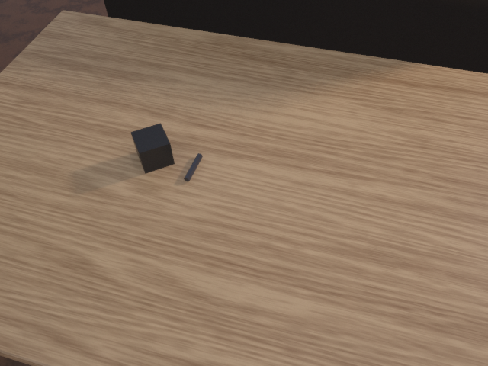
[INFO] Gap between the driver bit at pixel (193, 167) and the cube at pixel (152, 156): 2.6 cm
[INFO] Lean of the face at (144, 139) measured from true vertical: 90 deg
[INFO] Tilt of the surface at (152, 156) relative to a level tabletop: 90 deg
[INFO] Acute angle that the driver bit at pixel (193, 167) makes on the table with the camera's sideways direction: 71 deg
